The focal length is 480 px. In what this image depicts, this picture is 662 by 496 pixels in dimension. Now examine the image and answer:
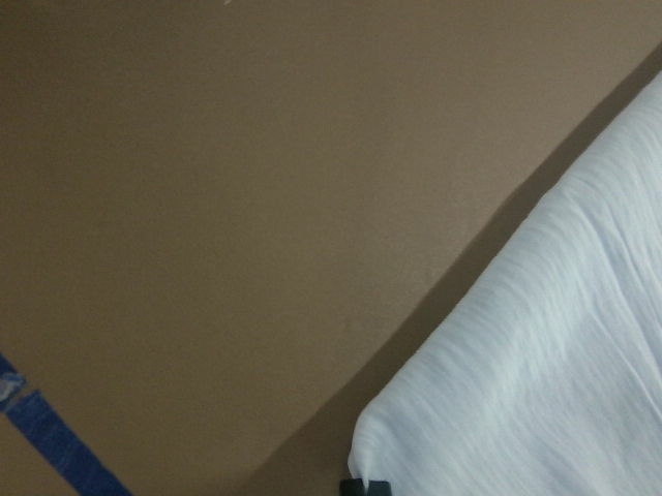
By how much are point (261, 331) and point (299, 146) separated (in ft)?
0.228

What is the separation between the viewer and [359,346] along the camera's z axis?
18.3cm

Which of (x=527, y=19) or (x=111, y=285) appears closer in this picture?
(x=111, y=285)

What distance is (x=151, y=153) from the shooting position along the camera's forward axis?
0.547ft

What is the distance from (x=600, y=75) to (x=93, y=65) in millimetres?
223

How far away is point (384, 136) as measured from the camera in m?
0.190

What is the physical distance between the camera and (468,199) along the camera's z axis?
0.200m

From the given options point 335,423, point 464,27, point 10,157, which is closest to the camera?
point 10,157

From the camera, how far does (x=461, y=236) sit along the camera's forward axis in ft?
0.656

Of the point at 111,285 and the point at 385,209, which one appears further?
the point at 385,209

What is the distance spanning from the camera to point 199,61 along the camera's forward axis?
0.558 ft

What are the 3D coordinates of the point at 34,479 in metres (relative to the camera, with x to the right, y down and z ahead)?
(-0.096, 0.075, 0.155)

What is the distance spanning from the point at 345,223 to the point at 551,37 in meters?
0.137

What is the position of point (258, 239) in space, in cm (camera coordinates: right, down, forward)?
(-2.6, -0.4, 17.3)

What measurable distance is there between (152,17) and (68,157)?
5.6cm

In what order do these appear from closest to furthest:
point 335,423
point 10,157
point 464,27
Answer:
point 10,157, point 335,423, point 464,27

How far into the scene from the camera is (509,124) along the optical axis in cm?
21.1

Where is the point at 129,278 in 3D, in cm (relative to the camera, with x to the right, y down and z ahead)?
(-7.0, 1.0, 16.6)

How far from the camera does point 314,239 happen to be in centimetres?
17.8

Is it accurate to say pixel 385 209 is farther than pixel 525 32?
No

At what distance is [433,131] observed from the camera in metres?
0.198

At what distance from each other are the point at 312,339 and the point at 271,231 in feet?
0.138

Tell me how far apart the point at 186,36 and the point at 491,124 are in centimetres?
12.7
